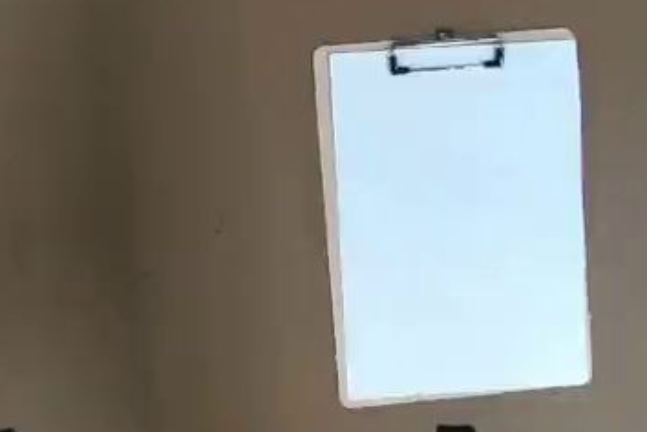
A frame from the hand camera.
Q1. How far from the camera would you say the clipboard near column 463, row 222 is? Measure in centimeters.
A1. Roughly 60 cm.

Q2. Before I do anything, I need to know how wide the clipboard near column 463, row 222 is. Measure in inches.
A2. 9 in or so.

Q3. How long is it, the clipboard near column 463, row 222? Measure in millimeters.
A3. Somewhere around 308 mm.

